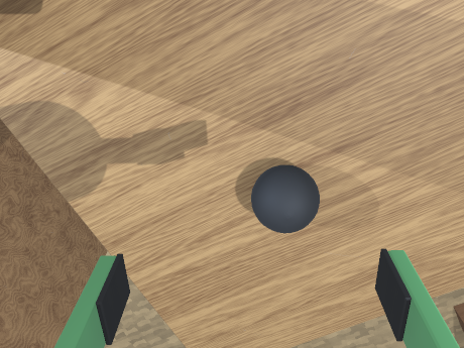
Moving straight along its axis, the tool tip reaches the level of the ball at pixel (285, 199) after 0.151 m.
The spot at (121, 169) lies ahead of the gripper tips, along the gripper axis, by 0.205 m.
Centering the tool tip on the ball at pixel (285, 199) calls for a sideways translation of 0.030 m right.
